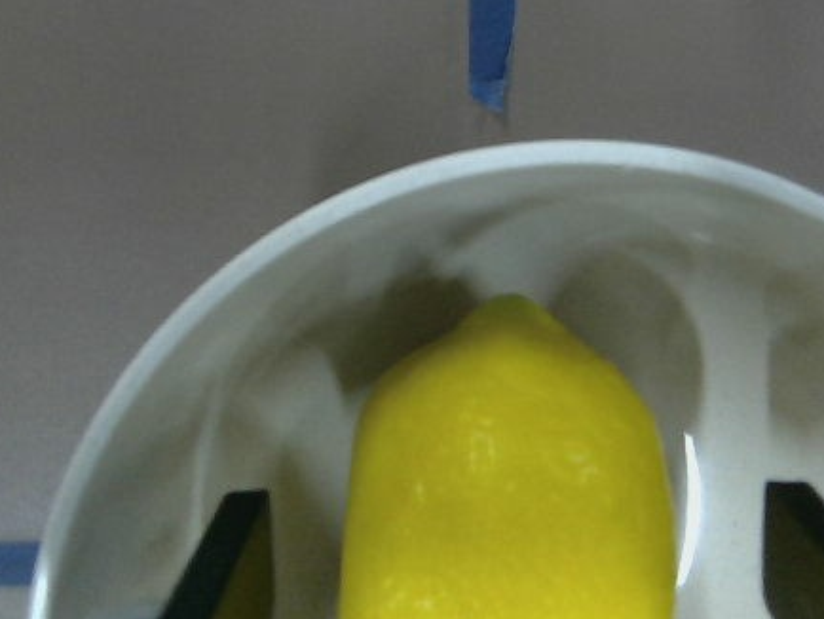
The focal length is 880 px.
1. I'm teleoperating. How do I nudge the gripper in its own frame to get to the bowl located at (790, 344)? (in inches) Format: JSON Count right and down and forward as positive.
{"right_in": 2.1, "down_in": -1.1, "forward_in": 0.4}
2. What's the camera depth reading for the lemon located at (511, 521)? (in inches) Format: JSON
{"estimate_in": 5.3}
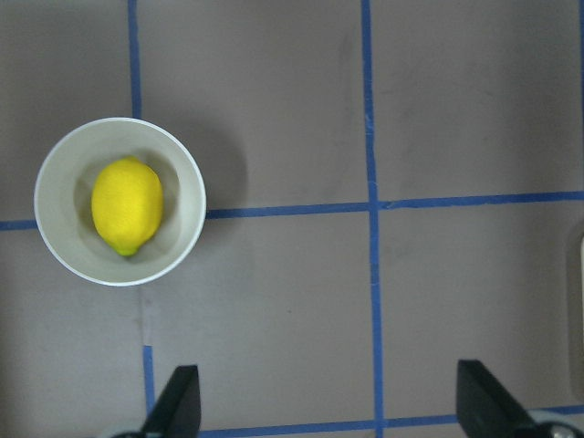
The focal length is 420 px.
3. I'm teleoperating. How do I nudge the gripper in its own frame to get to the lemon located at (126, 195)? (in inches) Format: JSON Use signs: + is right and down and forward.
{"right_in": -6.5, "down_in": -2.1, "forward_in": 9.2}
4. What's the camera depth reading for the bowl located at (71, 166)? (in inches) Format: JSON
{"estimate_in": 15.6}
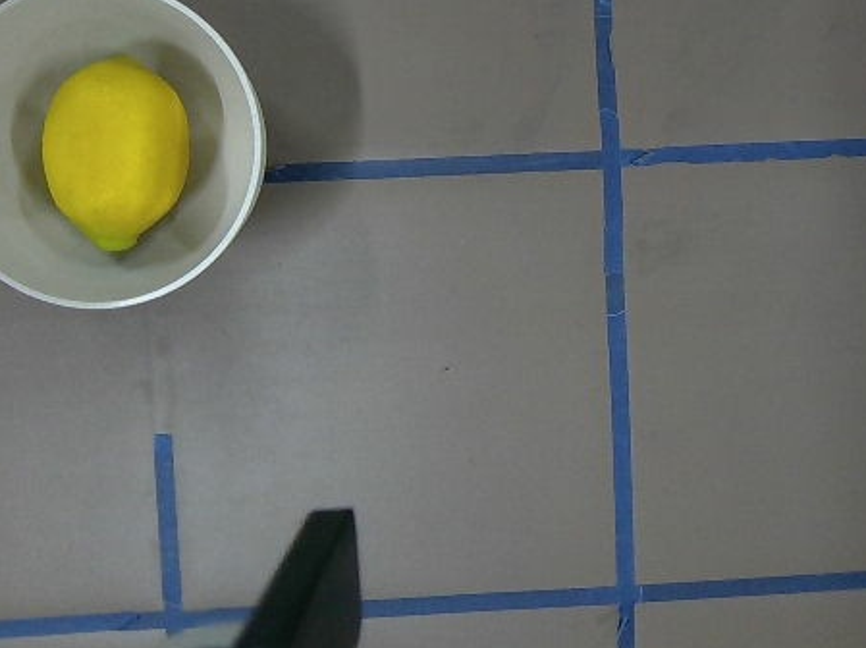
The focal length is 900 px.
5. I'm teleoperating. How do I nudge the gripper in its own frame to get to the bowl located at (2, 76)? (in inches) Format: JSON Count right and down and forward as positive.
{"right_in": -11.0, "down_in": -3.4, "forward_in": 11.0}
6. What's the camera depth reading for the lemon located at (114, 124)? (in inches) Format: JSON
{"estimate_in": 16.4}
